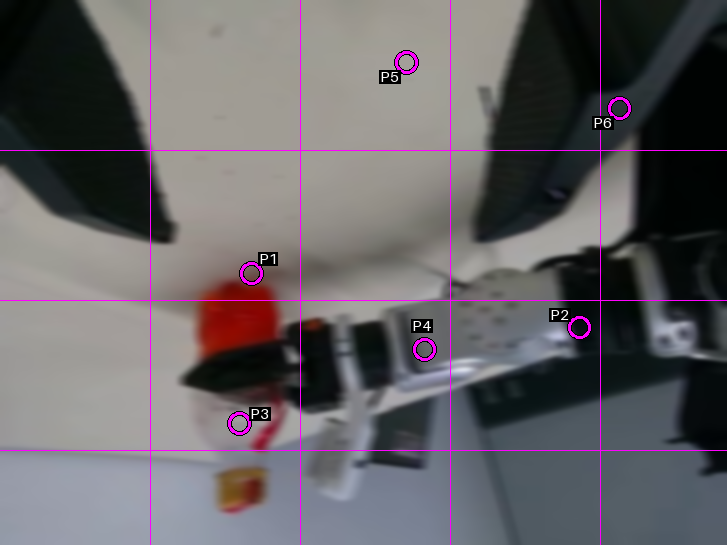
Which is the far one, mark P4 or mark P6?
mark P4
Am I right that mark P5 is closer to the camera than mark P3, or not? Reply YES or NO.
YES
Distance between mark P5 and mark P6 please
approximately 18.0 centimeters
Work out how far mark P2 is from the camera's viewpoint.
approximately 26.6 centimeters
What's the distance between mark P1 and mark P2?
approximately 23.5 centimeters
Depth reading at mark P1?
approximately 34.7 centimeters
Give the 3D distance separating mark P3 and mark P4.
approximately 13.4 centimeters
